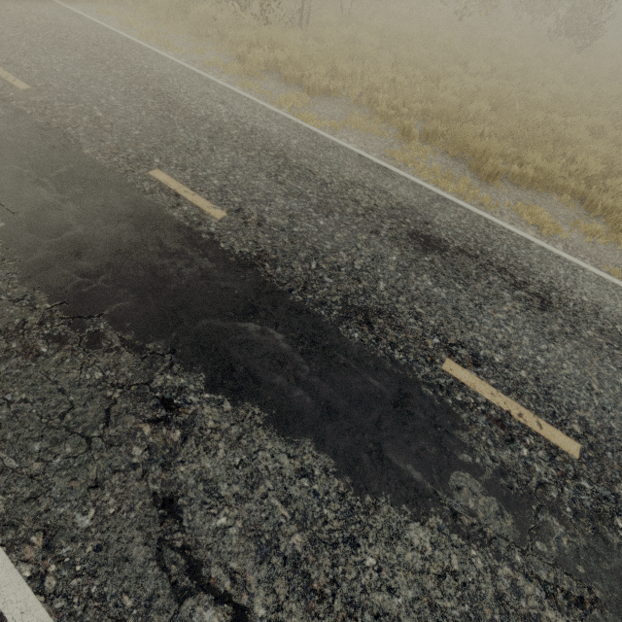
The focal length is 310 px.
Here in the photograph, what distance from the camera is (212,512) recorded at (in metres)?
2.44

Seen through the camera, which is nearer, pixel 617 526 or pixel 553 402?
pixel 617 526

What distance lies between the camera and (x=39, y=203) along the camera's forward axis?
160 inches

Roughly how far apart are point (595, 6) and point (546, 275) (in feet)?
66.8

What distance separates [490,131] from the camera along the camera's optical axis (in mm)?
8203

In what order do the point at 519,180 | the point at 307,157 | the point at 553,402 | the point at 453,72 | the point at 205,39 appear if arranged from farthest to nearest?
1. the point at 453,72
2. the point at 205,39
3. the point at 519,180
4. the point at 307,157
5. the point at 553,402

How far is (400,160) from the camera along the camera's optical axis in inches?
269

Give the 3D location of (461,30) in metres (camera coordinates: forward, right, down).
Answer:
(15.33, 7.40, -13.82)

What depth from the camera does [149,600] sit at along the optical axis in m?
2.13

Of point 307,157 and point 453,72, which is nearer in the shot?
point 307,157

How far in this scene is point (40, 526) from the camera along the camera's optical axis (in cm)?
228

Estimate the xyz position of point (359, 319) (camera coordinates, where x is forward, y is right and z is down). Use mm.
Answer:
(3703, 573, 98)

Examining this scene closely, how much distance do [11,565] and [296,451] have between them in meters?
2.11

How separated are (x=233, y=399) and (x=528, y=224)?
20.5 feet

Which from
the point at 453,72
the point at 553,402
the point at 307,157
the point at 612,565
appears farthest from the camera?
the point at 453,72

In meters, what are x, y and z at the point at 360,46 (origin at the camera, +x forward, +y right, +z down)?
(10.04, 1.58, -8.55)

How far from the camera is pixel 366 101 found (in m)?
8.32

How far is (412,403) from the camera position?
3.17 meters

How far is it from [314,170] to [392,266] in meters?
2.53

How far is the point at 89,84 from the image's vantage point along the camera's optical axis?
20.3 ft

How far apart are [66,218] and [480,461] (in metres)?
5.51

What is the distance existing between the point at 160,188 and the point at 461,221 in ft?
16.1
